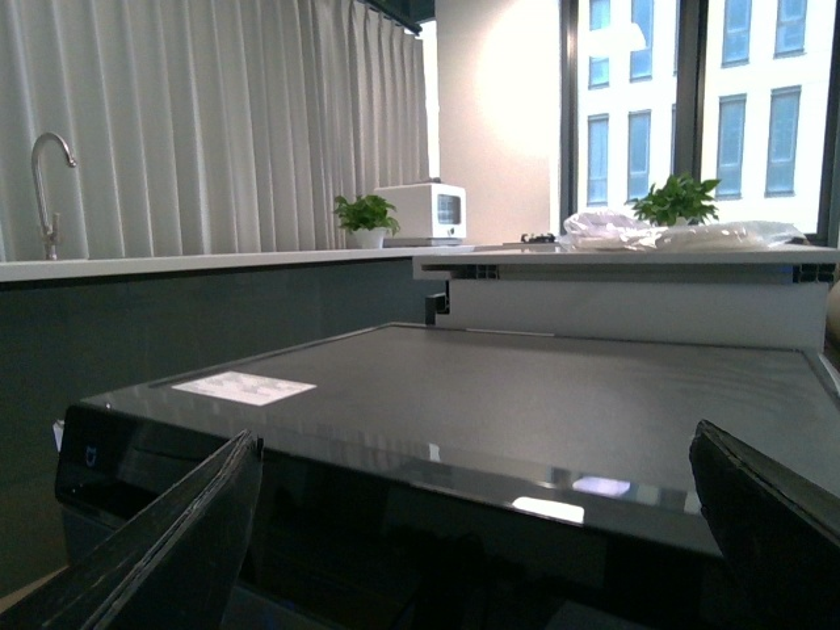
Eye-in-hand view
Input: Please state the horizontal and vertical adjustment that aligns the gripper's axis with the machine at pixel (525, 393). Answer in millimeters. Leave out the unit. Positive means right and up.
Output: +87, -228
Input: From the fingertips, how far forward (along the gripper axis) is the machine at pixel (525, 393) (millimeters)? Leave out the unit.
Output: 307
